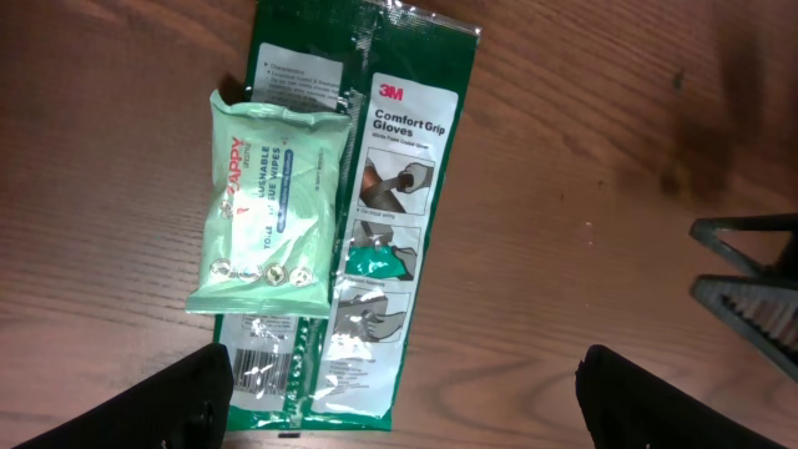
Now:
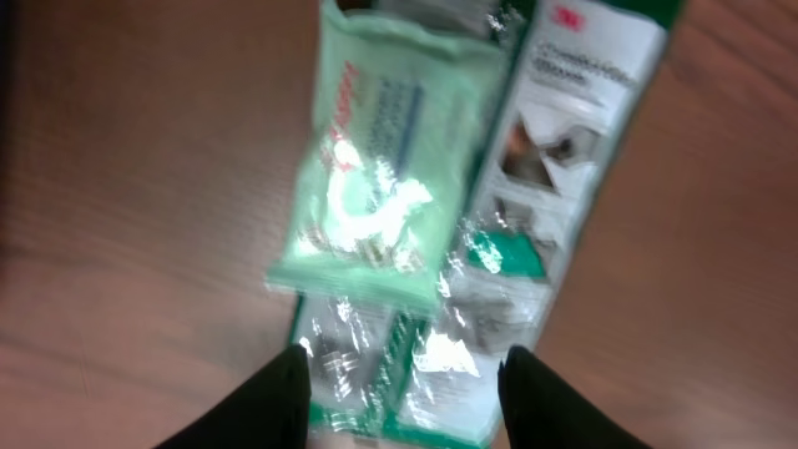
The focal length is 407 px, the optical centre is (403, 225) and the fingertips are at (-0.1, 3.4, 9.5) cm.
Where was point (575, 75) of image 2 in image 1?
[404, 129]
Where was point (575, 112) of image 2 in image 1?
[408, 154]
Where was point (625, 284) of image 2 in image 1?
[470, 272]
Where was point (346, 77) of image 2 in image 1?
[234, 148]
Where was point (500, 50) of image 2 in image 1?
[348, 117]
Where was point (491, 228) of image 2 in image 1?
[362, 244]
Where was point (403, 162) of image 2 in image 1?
[285, 203]
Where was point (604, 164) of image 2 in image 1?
[434, 187]
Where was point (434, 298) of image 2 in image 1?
[326, 303]
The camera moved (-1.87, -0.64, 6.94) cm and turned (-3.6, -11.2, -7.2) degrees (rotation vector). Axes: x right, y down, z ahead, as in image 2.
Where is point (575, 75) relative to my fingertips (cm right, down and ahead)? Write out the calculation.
In image 1: (404, 129)
Lens distortion: small
Corrected for the turn = (404, 129) rotated by (3.6, 11.2, 7.2) degrees = (499, 105)
Shift in x = 499 - 575 = -76 px
Pixels from centre = 499 - 403 = 96 px
Depth = (focal length * move right - pixels from centre * move ahead) / shift = (407 * (-1.87) - 96 * 6.94) / (-76) = (-761.09 - 666.24) / (-76) = -1427.33 / (-76) = 18.8 cm
Right of the camera = (x - centre x) * depth / focal length = (575 - 403) * 18.8 / 407 = 7.9 cm
Down from the camera = (y - centre y) * depth / focal length = (75 - 225) * 18.8 / 407 = -6.9 cm
Offset = (right, down, depth) - fingertips = (7.9, -6.9, 18.8) - (-0.1, 3.4, 9.5) = (8.0, -10.3, 9.3) cm
Is that point where the fingertips would close? no
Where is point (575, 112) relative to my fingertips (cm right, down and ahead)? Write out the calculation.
In image 1: (408, 154)
Lens distortion: small
Corrected for the turn = (408, 154) rotated by (3.6, 11.2, 7.2) degrees = (500, 132)
Shift in x = 500 - 575 = -75 px
Pixels from centre = 500 - 403 = 97 px
Depth = (focal length * move right - pixels from centre * move ahead) / shift = (407 * (-1.87) - 97 * 6.94) / (-75) = (-761.09 - 673.18) / (-75) = -1434.27 / (-75) = 19.1 cm
Right of the camera = (x - centre x) * depth / focal length = (575 - 403) * 19.1 / 407 = 8.1 cm
Down from the camera = (y - centre y) * depth / focal length = (112 - 225) * 19.1 / 407 = -5.3 cm
Offset = (right, down, depth) - fingertips = (8.1, -5.3, 19.1) - (-0.1, 3.4, 9.5) = (8.2, -8.7, 9.6) cm
Is that point where the fingertips would close? no
